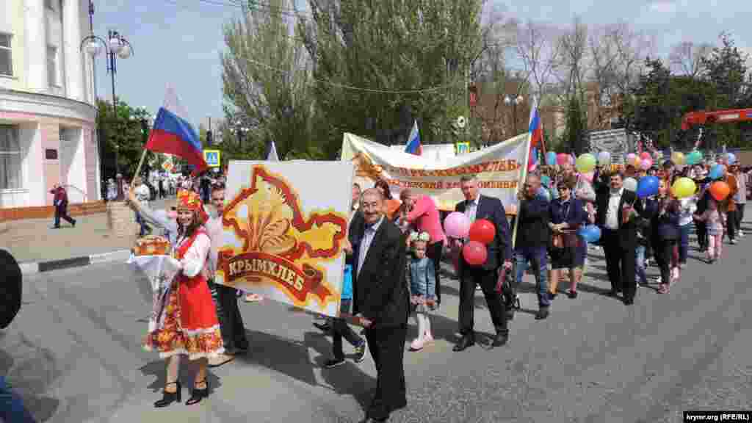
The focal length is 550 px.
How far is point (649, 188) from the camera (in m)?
7.32
